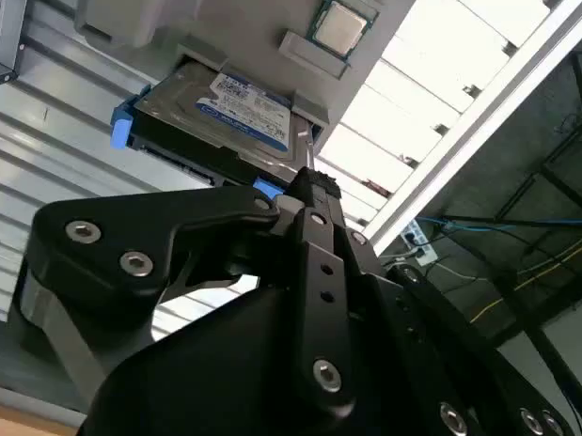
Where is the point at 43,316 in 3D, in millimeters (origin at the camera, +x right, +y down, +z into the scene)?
(-49, 19, 73)

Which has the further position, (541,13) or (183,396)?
(541,13)

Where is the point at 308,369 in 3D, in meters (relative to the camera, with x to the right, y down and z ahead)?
(0.003, 0.026, 0.065)

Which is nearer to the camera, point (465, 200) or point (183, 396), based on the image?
point (183, 396)

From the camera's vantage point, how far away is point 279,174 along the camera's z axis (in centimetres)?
19.7

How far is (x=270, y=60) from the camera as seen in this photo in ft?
0.978

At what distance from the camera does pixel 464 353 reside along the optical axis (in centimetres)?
9.2

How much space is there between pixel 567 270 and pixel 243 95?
5.216 ft

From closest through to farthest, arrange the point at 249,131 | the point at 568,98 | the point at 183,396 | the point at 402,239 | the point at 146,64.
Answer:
the point at 183,396, the point at 249,131, the point at 146,64, the point at 568,98, the point at 402,239

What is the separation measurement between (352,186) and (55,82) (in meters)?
0.287

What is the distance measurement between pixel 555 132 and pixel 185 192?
4.601 feet

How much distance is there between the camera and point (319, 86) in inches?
12.22

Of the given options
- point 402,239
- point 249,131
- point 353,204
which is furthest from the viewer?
point 402,239

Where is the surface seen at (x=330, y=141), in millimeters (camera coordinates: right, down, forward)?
(37, -71, 348)

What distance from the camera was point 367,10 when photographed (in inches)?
10.73

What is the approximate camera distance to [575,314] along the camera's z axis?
1343mm

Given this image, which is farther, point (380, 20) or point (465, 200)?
point (465, 200)

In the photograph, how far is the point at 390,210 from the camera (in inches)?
15.26

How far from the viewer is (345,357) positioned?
0.071 meters

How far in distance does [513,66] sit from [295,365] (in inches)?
13.40

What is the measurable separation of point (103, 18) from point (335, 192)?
0.418 ft

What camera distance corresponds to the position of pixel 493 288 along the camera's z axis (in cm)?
150.9

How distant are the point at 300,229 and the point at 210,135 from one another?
102 millimetres
